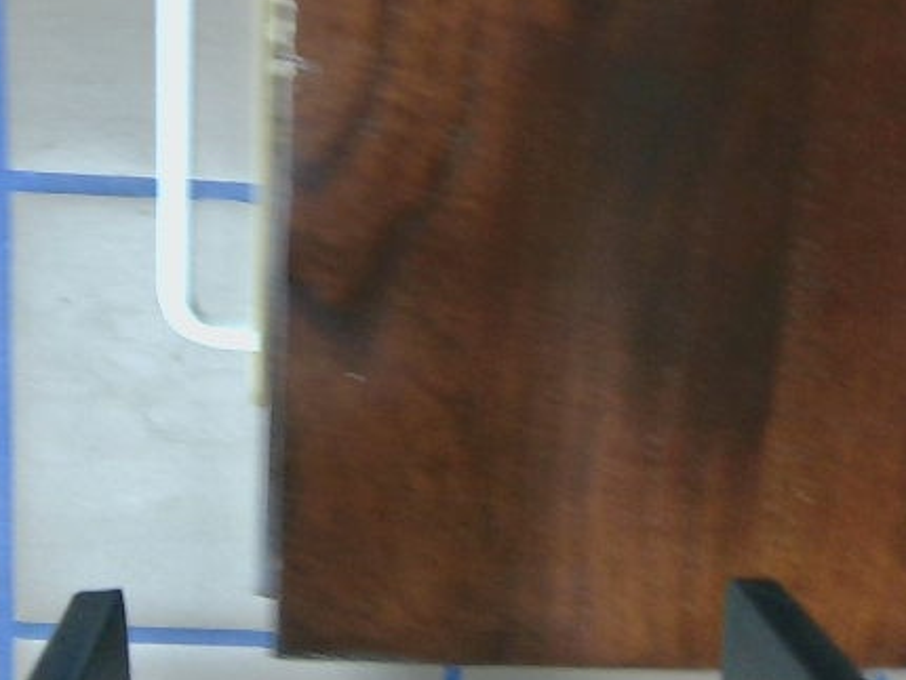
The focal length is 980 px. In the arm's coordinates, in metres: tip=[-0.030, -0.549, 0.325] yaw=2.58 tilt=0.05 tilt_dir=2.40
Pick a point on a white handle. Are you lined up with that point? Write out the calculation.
White handle: pixel (175, 198)
Going straight down, the gripper lands at: (365, 388)
Offset right in the image ≈ -0.080 m
Offset up in the image ≈ 0.049 m
Image right, in the arm's axes = (cos(yaw), sin(yaw)) = (cos(2.58), sin(2.58)) = (-0.846, 0.533)
Image up, in the arm's axes = (-sin(yaw), cos(yaw)) = (-0.533, -0.846)
Move = offset right · image right + offset up · image up = -0.080 · (-0.846, 0.533) + 0.049 · (-0.533, -0.846) = (0.042, -0.084) m
New position = tip + move = (-0.030, -0.549) + (0.042, -0.084) = (0.012, -0.633) m
Length of the move = √(0.042² + (-0.084)²) = 0.094 m
Lined up (within 0.02 m)? 0.094 ≥ 0.02, so no
